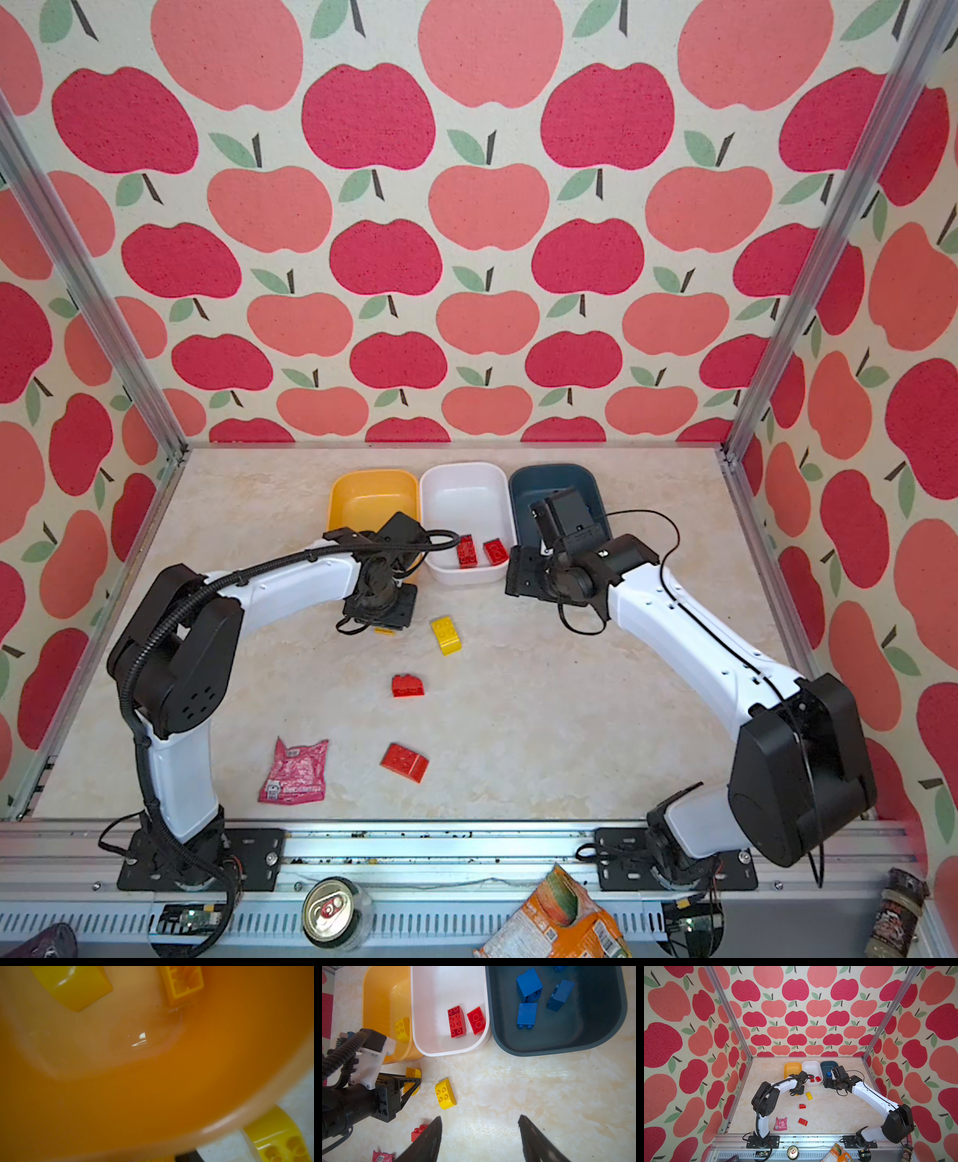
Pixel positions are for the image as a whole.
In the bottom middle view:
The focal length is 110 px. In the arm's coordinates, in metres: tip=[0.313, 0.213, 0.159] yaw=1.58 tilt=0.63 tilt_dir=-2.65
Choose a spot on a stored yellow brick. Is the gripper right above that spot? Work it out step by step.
Stored yellow brick: at (401, 1030)
Where the gripper would land: (501, 1091)
Error right in the picture: about -0.255 m
Error up in the picture: about 0.140 m
Picture right, in the arm's axes = (cos(yaw), sin(yaw)) = (cos(1.58), sin(1.58)) = (-0.009, 1.000)
Picture up, in the arm's axes = (-sin(yaw), cos(yaw)) = (-1.000, -0.009)
Move = error right * picture right + error up * picture up = -0.255 * (-0.009, 1.000) + 0.140 * (-1.000, -0.009) = (-0.138, -0.256) m
Target = tip + move = (0.313, 0.213) + (-0.138, -0.256) = (0.175, -0.043) m
Length of the move = sqrt((-0.138)^2 + (-0.256)^2) = 0.291 m
Lined up (within 0.02 m)? 0.291 >= 0.02, so no
